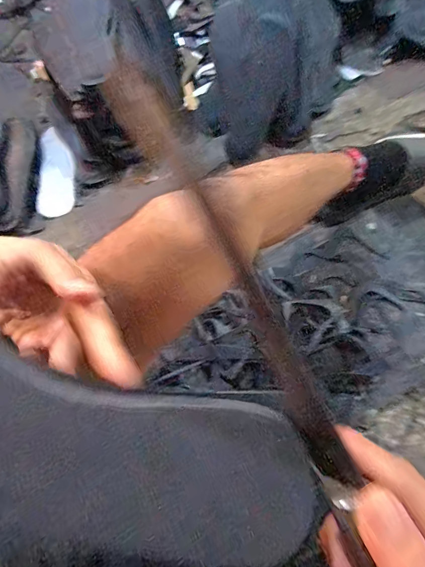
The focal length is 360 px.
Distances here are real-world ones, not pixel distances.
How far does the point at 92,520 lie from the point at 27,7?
0.991 m

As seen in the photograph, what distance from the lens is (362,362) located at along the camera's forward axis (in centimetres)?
54.8

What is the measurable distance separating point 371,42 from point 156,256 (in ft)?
2.303

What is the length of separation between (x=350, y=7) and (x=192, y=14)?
13.01 inches

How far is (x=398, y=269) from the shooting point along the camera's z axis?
0.578 m

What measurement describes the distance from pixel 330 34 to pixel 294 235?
0.415 m

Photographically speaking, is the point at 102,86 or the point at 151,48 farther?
the point at 151,48

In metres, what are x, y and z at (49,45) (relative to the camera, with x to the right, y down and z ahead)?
(-0.356, -0.521, 0.752)

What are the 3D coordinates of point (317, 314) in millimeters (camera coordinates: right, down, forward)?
(166, 47, 566)

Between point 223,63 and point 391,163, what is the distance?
1.280ft

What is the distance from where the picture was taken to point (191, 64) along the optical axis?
725mm

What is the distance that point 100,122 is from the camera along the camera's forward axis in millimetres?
629

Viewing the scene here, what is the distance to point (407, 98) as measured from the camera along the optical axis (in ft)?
2.033

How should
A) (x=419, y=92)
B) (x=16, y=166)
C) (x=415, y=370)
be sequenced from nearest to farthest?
(x=415, y=370), (x=419, y=92), (x=16, y=166)

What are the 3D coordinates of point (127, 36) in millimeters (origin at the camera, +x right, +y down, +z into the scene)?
(-188, -547, 749)

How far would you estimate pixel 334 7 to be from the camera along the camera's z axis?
24.90 inches

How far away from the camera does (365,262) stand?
0.585m

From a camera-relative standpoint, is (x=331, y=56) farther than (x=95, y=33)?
No

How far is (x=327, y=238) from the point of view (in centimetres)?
59.4

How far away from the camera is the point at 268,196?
12.65 inches

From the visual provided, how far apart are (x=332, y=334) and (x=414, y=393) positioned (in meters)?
0.149

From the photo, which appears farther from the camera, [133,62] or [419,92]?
[133,62]

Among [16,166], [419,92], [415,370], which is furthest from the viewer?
[16,166]
